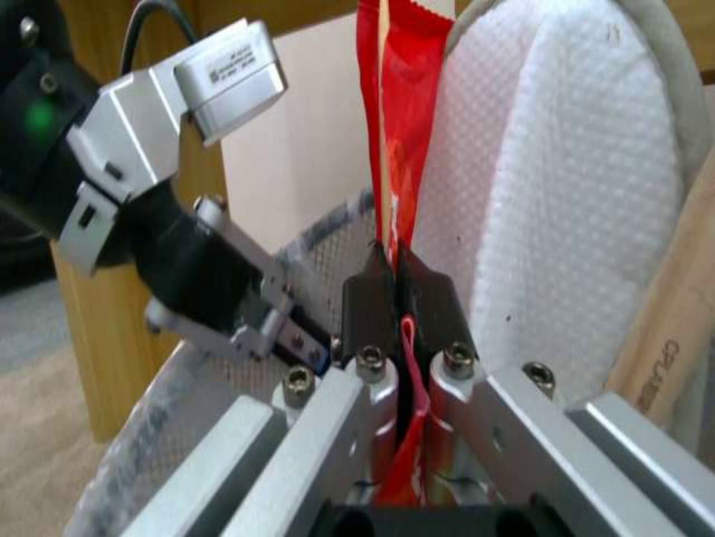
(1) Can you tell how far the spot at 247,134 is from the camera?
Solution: 978 millimeters
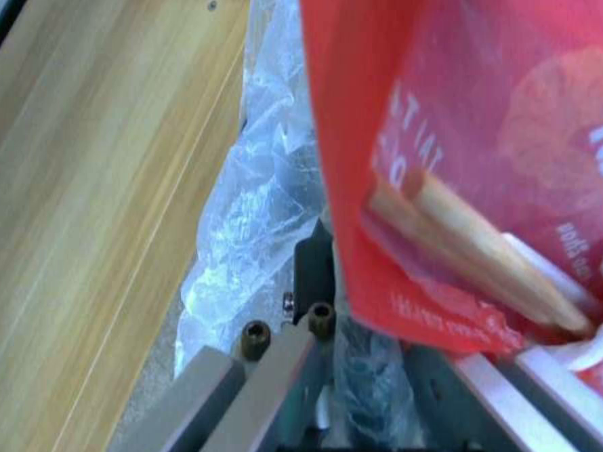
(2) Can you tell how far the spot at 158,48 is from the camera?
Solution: 467 millimeters
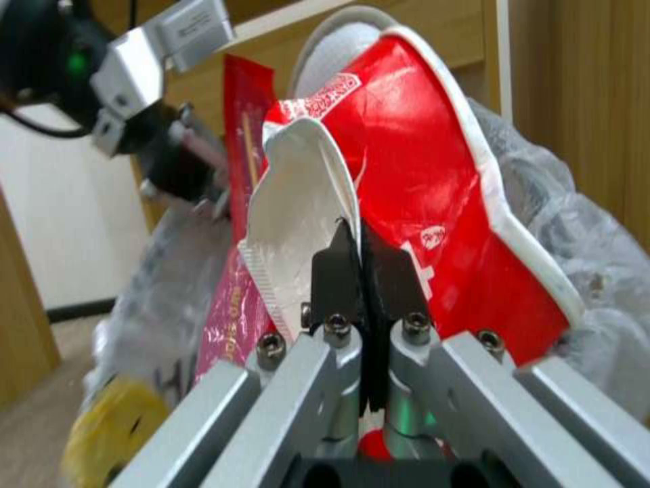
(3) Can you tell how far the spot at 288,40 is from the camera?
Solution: 450 millimeters
